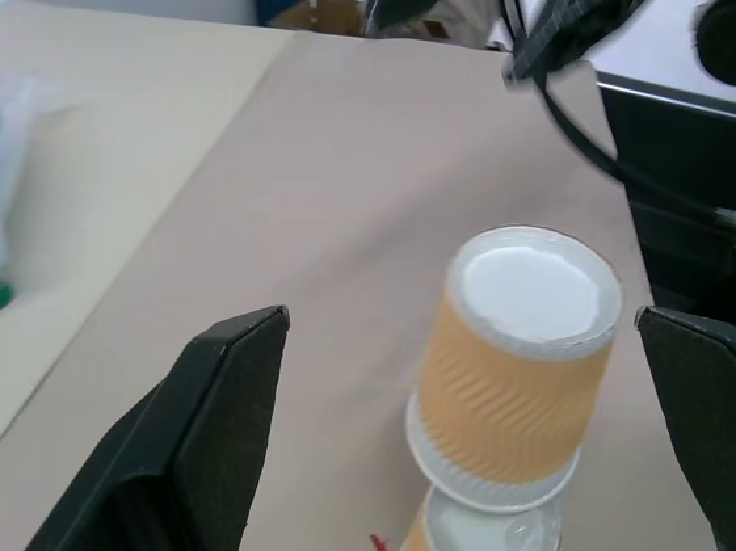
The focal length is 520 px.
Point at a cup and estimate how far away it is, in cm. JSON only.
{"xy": [524, 332], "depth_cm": 14.1}
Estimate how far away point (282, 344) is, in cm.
9.9
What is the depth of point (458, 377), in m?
0.158
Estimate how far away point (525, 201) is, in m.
0.450
